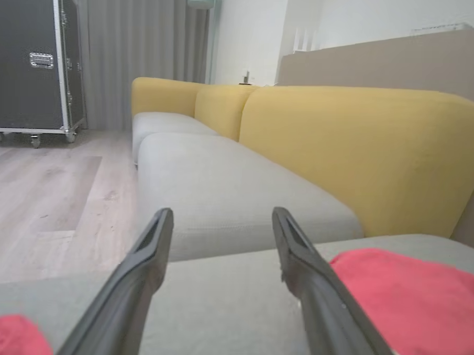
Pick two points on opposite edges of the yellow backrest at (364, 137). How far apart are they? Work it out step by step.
Physical span ≈ 43.5 cm
Edge pixels: (361, 224), (367, 88)
Span in the image = √((367 - 361)² + (224 - 88)²) = 136 px
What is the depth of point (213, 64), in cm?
306.4
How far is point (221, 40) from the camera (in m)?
2.79
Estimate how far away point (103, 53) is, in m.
2.94
